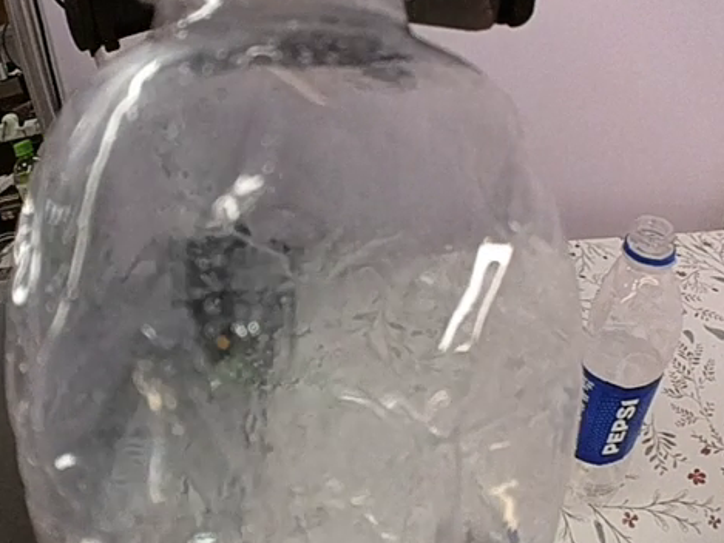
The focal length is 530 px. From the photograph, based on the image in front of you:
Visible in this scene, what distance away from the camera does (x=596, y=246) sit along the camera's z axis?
0.675 m

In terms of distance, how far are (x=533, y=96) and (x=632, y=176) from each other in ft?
0.657

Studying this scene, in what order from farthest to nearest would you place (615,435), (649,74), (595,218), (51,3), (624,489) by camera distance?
(595,218) → (649,74) → (51,3) → (624,489) → (615,435)

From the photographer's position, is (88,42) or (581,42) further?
(581,42)

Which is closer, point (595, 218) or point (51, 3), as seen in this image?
point (51, 3)

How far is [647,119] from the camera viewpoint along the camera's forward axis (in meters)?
0.646

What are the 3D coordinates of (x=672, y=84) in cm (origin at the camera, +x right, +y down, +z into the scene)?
(43.6, -26.0, 61.8)

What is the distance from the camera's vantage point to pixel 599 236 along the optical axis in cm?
73.9

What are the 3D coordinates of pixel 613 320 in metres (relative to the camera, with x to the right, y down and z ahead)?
(0.143, 0.027, 0.275)

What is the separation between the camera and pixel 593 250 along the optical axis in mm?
664

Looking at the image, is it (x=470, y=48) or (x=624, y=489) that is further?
(x=470, y=48)

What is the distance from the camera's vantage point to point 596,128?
0.654 metres

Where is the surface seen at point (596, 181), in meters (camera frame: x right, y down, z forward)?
(0.335, -0.128, 0.694)

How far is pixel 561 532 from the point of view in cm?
34.4

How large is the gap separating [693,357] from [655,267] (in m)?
0.313

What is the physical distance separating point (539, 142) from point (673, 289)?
449 millimetres

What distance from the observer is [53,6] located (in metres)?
0.546

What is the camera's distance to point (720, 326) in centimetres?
50.9

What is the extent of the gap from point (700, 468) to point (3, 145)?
1.399m

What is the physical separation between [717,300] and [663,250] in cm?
41.2

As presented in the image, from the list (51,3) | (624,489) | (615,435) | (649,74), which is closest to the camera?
(615,435)

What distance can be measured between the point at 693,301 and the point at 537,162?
275 mm

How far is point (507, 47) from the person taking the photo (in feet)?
1.951
